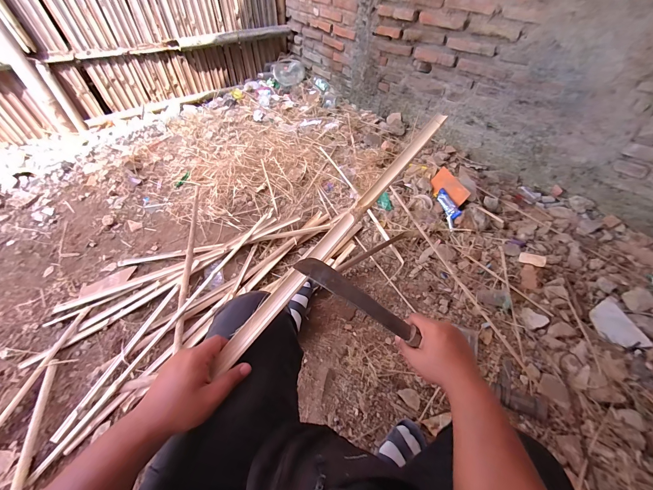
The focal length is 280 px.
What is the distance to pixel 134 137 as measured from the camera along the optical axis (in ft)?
5.140

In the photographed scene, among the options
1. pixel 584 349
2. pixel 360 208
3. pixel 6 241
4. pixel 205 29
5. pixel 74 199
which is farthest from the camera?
pixel 205 29

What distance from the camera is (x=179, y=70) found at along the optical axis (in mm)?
1748

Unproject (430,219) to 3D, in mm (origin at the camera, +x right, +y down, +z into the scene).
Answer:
(421, -102, 1152)

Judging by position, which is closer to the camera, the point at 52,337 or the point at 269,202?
the point at 52,337

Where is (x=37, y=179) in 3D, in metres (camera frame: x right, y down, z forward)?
(-1.395, -0.317, 1.375)

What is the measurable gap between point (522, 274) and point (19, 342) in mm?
1645

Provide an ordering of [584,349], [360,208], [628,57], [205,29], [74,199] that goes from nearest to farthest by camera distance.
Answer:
[360,208], [584,349], [628,57], [74,199], [205,29]

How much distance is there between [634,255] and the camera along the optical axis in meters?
1.098

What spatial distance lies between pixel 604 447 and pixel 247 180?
144.5 cm

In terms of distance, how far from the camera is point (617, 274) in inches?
41.20

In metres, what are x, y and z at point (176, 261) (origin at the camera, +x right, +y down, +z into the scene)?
(-0.567, 0.062, 1.078)

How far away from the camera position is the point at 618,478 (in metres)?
0.660

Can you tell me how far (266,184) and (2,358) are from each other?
1.024m

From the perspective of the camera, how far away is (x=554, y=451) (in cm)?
70.8

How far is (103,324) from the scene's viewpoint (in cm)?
90.0

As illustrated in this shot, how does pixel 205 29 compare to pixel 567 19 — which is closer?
pixel 567 19

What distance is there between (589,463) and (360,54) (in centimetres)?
192.4

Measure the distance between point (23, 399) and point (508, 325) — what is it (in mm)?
1426

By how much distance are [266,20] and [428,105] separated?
1.256 m

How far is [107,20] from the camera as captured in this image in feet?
4.758

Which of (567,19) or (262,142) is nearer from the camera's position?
(567,19)

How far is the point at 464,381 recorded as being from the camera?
14.90 inches
